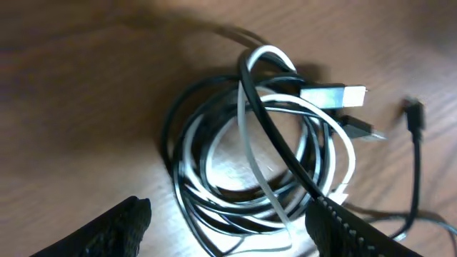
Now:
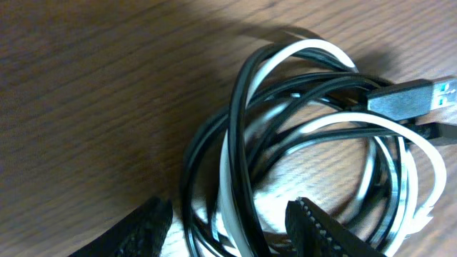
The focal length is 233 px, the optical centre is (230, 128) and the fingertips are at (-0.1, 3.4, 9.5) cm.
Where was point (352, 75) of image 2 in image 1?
[293, 75]
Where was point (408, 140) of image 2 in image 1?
[330, 126]
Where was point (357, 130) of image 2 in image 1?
[295, 109]
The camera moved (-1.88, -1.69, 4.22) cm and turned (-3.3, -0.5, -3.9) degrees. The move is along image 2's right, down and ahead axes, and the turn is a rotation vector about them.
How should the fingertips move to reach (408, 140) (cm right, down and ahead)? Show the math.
Match in image 1: (330, 126)
Lens distortion: small
Without the rotation = (330, 126) rotated by (3.3, 0.5, 3.9) degrees = (333, 119)
Shift in x = 333 - 408 = -75 px
Pixels from centre = 333 - 230 = 103 px
Depth = (focal length × move right - pixels from centre × move ahead) / shift = (233 × (-1.88) - 103 × 4.22) / (-75) = (-438.04 - 434.66) / (-75) = -872.7 / (-75) = 11.6 cm
Right of the camera = (x - centre x) × depth / focal length = (408 - 230) × 11.6 / 233 = 8.9 cm
Down from the camera = (y - centre y) × depth / focal length = (140 - 128) × 11.6 / 233 = 0.6 cm
Offset = (right, down, depth) - fingertips = (8.9, 0.6, 11.6) - (-0.1, 3.4, 9.5) = (9.0, -2.8, 2.1) cm
Is that point where the fingertips would close? no
